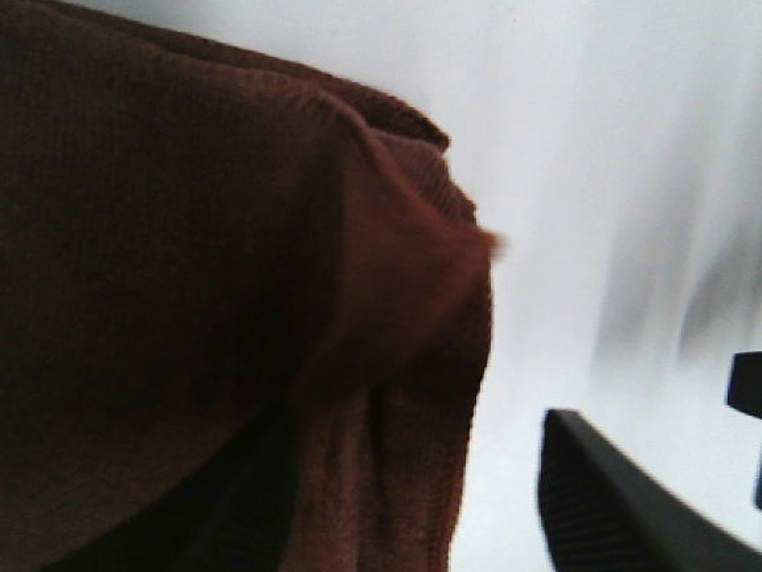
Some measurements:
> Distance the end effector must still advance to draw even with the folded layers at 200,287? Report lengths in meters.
0.016 m from the fingertips.
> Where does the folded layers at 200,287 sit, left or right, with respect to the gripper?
Left, I think.
